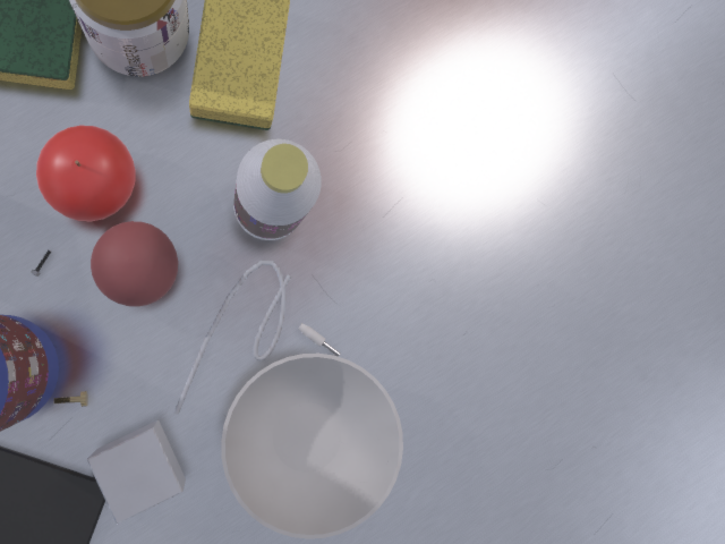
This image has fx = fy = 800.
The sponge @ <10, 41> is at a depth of 61.5 cm.
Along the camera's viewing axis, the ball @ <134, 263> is 58.7 cm out.
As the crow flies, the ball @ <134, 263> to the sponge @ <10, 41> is 20.6 cm.
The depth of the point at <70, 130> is 59.5 cm.
